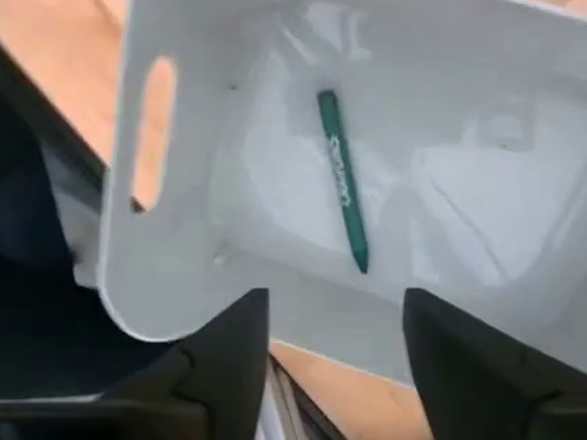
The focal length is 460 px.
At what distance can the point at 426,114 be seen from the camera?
0.193 meters

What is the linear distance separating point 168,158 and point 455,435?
0.145m

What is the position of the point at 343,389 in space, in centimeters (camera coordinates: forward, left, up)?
(25.3, -2.8, -9.6)

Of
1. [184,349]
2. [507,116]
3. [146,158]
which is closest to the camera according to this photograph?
[184,349]

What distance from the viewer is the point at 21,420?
34mm

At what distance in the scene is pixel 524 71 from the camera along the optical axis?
178mm

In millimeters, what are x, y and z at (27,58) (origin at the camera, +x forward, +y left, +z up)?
(227, 131, 79)

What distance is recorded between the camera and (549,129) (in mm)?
183

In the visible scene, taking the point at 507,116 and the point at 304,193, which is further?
the point at 304,193

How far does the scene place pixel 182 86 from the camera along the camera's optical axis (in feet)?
0.574

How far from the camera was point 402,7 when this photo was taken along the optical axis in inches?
6.93

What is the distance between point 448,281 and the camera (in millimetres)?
217

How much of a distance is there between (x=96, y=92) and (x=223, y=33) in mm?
79

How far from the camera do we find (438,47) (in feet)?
0.598

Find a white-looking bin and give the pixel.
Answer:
(445,69)

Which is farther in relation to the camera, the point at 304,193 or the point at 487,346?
the point at 304,193

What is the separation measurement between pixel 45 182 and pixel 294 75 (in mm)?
151

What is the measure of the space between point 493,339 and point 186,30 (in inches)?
5.45
